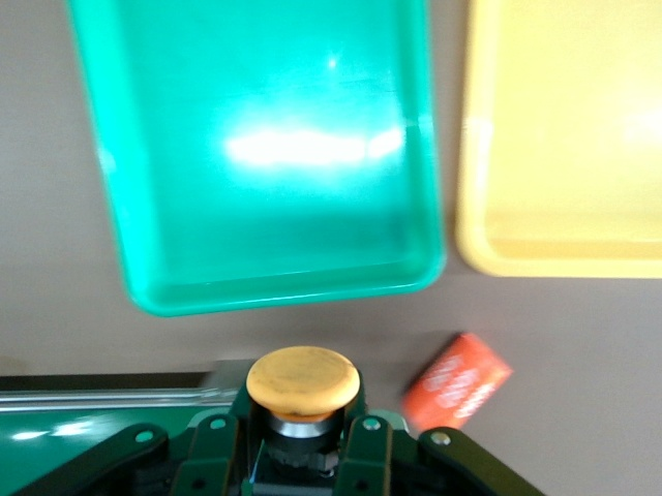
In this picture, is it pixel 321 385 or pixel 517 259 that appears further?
pixel 517 259

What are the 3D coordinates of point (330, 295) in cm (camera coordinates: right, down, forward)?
(-0.2, 3.6, 32.0)

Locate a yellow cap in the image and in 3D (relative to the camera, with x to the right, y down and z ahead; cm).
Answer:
(303,380), at (-0.9, 4.1, 12.5)

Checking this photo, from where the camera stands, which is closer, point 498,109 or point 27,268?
point 498,109

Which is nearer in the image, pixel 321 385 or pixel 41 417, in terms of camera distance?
pixel 321 385

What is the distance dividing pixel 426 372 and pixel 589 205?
0.195 meters

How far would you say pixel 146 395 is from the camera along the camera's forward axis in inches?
11.89

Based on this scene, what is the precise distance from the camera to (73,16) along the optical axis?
28.5 centimetres

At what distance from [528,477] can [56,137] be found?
1.678 ft

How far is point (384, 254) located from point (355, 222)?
36 mm

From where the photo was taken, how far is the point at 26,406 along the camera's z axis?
11.42 inches

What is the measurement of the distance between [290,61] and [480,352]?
27.2 cm

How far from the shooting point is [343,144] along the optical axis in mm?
319

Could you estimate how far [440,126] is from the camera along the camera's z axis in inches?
12.41

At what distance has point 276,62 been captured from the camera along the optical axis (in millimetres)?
309

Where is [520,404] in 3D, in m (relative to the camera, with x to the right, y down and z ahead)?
(0.169, 0.140, 0.359)

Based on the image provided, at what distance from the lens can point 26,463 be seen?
0.965ft

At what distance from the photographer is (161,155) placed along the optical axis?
0.323m
